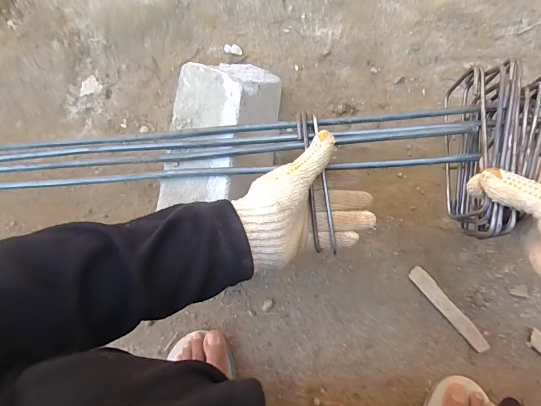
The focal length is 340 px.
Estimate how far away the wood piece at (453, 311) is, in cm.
50.7
